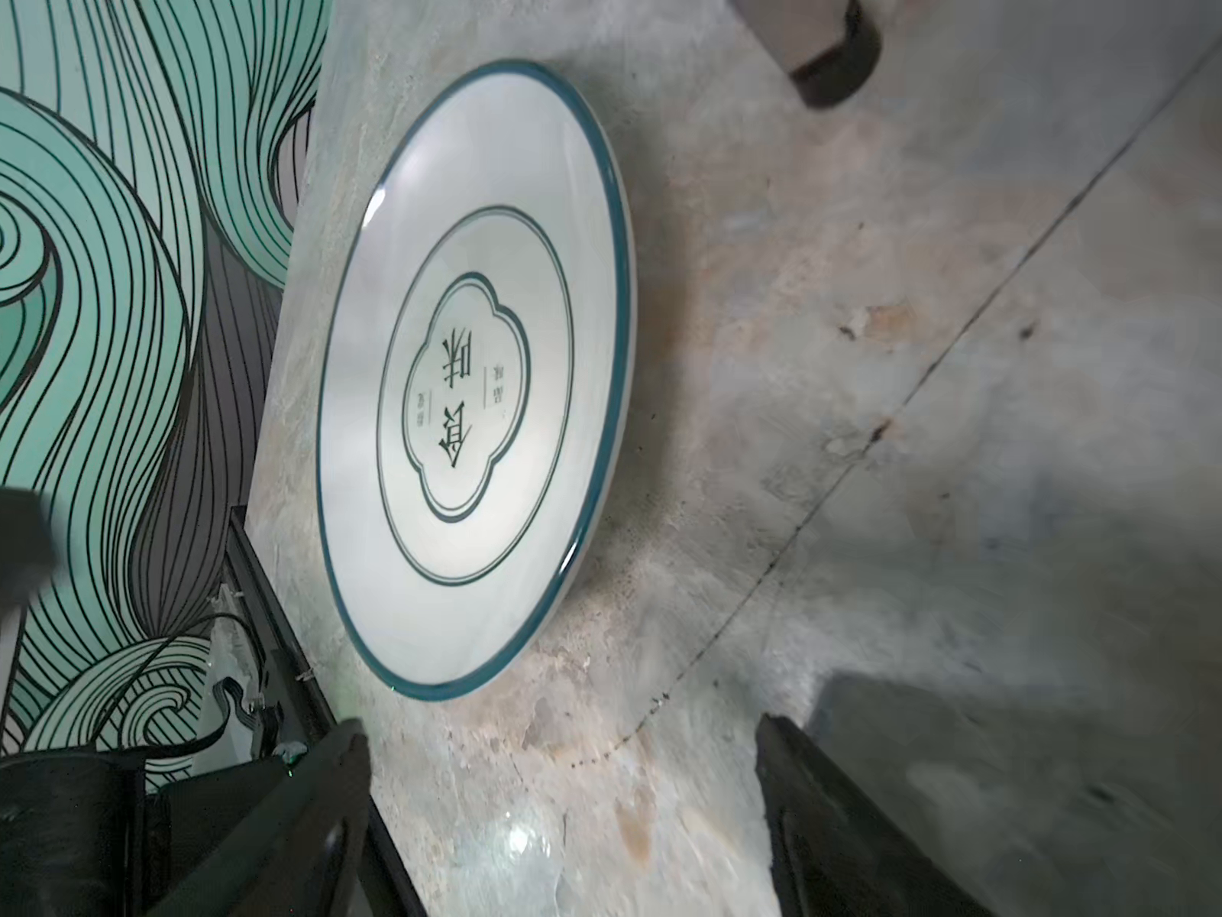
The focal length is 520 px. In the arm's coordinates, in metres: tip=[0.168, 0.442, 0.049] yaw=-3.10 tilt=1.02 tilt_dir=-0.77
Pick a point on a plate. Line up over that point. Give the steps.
Plate: at (475, 383)
Going straight down, the gripper lands at: (684, 705)
Offset right in the picture ≈ -0.080 m
Offset up in the picture ≈ 0.092 m
Picture right, in the arm's axes = (cos(yaw), sin(yaw)) = (cos(-3.10), sin(-3.10)) = (-0.999, -0.042)
Picture up, in the arm's axes = (-sin(yaw), cos(yaw)) = (0.042, -0.999)
Move = offset right · picture right + offset up · picture up = -0.080 · (-0.999, -0.042) + 0.092 · (0.042, -0.999) = (0.084, -0.089) m
Goal = tip + move = (0.168, 0.442) + (0.084, -0.089) = (0.252, 0.353) m
Distance to move = √(0.084² + (-0.089)²) = 0.122 m
Lined up before moving (within 0.02 m)? 0.122 ≥ 0.02, so no
